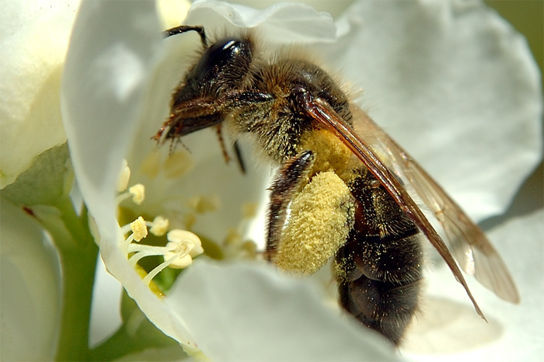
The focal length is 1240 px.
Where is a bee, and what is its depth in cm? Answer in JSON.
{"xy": [333, 181], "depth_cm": 4.0}
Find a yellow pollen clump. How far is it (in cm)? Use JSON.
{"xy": [316, 224], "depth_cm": 4.0}
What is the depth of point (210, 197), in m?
0.049
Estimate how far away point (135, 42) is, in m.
0.033
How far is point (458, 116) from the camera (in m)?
0.052
